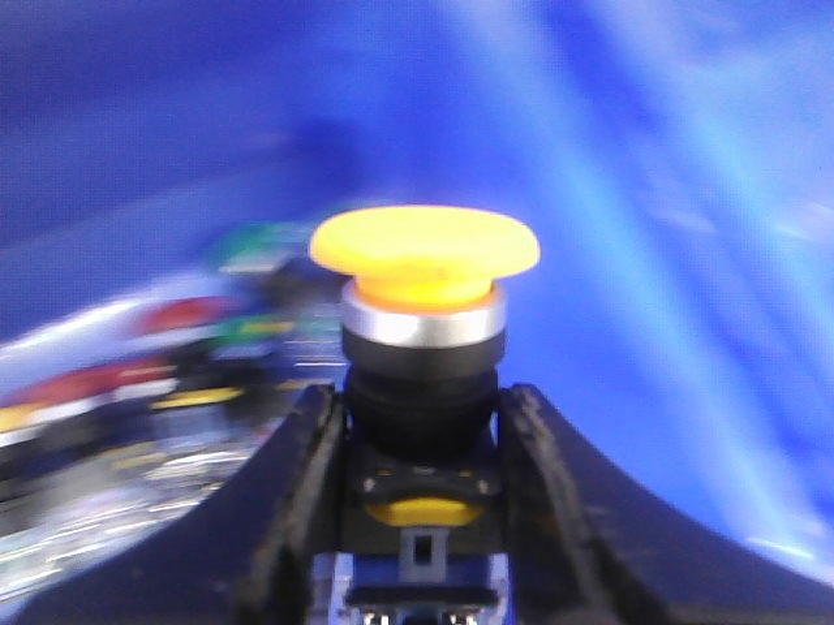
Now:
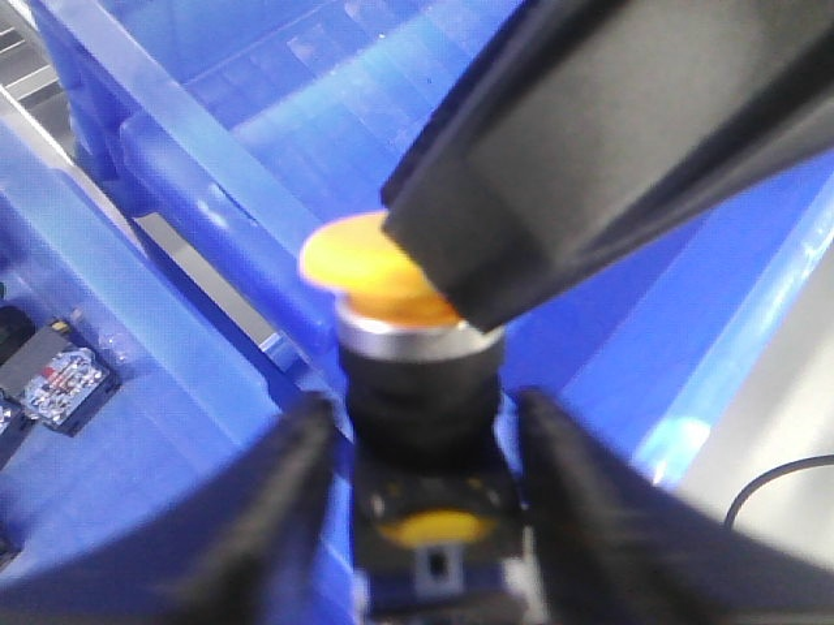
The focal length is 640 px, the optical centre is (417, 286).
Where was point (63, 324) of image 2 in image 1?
hidden
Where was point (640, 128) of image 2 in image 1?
out of view
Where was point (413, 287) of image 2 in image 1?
moved
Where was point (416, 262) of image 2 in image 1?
moved
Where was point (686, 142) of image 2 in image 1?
out of view
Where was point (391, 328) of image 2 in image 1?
moved
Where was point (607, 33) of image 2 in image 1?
out of view
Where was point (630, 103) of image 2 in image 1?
out of view
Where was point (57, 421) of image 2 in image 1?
hidden
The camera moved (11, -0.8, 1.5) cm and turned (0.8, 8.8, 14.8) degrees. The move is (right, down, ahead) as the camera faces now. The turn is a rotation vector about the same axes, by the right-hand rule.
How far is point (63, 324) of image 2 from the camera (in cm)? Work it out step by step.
Same point in image 1: hidden, so can't triangulate
Estimated depth ≈ 29.8 cm
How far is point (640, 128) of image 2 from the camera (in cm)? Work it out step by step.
Same point in image 1: out of view, so can't triangulate
Estimated depth ≈ 8.6 cm
